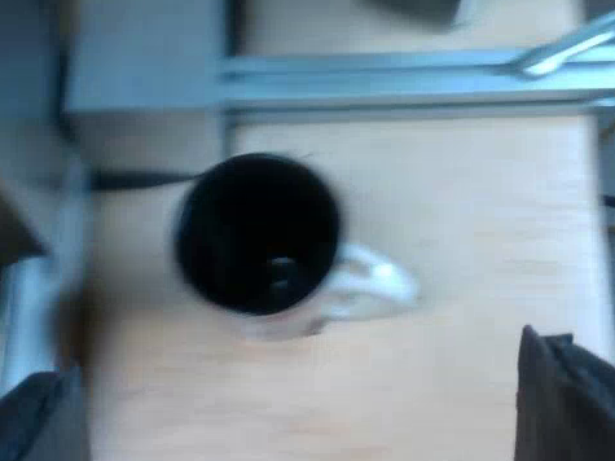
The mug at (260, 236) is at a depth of 45 cm.
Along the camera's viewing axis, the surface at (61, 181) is 44 cm out.
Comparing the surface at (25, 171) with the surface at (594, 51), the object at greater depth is the surface at (594, 51).
